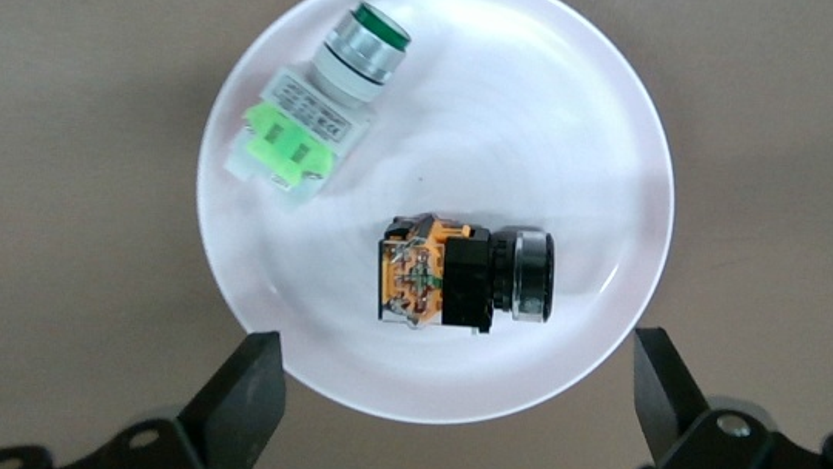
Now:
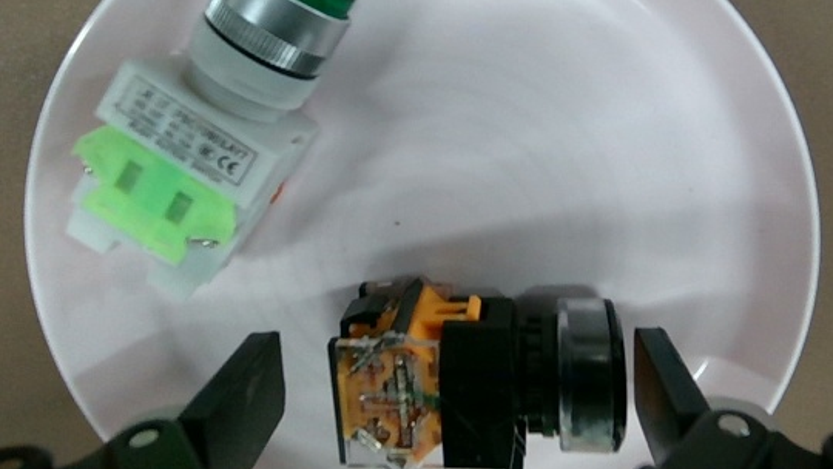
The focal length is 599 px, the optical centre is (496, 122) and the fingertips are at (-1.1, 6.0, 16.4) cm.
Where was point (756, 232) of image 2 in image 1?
[642, 198]
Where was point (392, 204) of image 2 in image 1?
[418, 166]
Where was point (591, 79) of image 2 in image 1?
[547, 97]
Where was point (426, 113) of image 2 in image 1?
[443, 111]
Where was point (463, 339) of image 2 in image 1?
[459, 245]
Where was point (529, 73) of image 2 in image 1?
[509, 91]
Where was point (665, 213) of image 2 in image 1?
[587, 183]
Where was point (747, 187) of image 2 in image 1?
[638, 170]
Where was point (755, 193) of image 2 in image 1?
[642, 174]
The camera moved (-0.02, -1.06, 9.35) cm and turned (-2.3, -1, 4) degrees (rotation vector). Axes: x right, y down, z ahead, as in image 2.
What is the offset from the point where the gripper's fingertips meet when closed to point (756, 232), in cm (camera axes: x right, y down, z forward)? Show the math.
Match in image 1: (642, 198)
Lens distortion: small
With the camera's turn undone = (642, 198) rotated by (2.3, 1, -4) degrees = (657, 163)
Disparity in x = 657 − 756 = -99 px
Pixels from centre = 657 − 496 = 161 px
Depth = (focal length × move right − pixels from centre × move ahead) / disparity = (599 × (-0.02) − 161 × 9.35) / (-99) = (-11.98 − 1505.35) / (-99) = -1517.33 / (-99) = 15.3 cm
Right of the camera = (x − centre x) × depth / focal length = (756 − 496) × 15.3 / 599 = 6.6 cm
Down from the camera = (y − centre y) × depth / focal length = (232 − 122) × 15.3 / 599 = 2.8 cm
Offset = (right, down, depth) − fingertips = (6.6, 2.8, 15.3) − (-1.1, 6.0, 16.4) = (7.7, -3.2, -1.1) cm
If I closed now, would that point be between the fingertips? no
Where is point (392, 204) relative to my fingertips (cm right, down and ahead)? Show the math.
Match in image 1: (418, 166)
Lens distortion: small
With the camera's turn undone = (418, 166) rotated by (2.3, 1, -4) degrees = (431, 147)
Disparity in y = 147 − 204 = -57 px
Pixels from centre = 147 − 122 = 25 px
Depth = (focal length × move down − pixels from centre × move ahead) / disparity = (599 × (-1.06) − 25 × 9.35) / (-57) = (-634.94 − 233.75) / (-57) = -868.69 / (-57) = 15.2 cm
Right of the camera = (x − centre x) × depth / focal length = (392 − 496) × 15.2 / 599 = -2.6 cm
Down from the camera = (y − centre y) × depth / focal length = (204 − 122) × 15.2 / 599 = 2.1 cm
Offset = (right, down, depth) − fingertips = (-2.6, 2.1, 15.2) − (-1.1, 6.0, 16.4) = (-1.5, -3.9, -1.2) cm
If I closed now, would that point be between the fingertips? no
